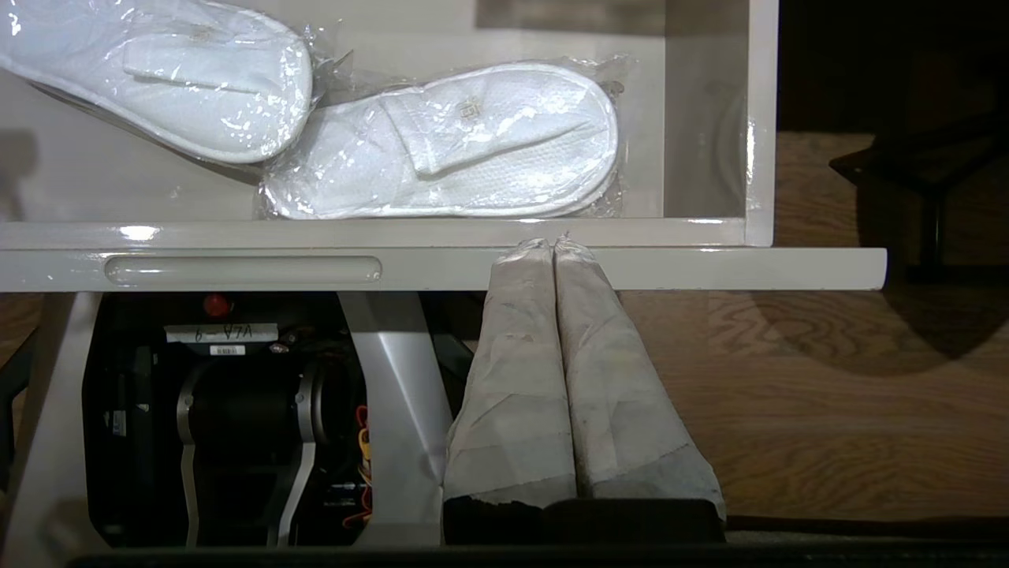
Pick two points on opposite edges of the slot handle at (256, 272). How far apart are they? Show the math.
True size ~ 11.7 cm
Opposite edges: (105, 274), (380, 272)
Apparent size = sqrt((380 - 105)**2 + (274 - 272)**2) = 275 px
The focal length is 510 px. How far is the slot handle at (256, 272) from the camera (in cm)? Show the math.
Distance = focal length * true size / apparent size = 510 * 11.7 / 275 = 21.7 cm
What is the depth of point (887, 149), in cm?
69.4
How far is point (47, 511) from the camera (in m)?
0.56
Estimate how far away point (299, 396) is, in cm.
60.4
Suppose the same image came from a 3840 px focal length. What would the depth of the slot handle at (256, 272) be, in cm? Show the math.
Distance = focal length * true size / apparent size = 3840 * 11.7 / 275 = 163.4 cm
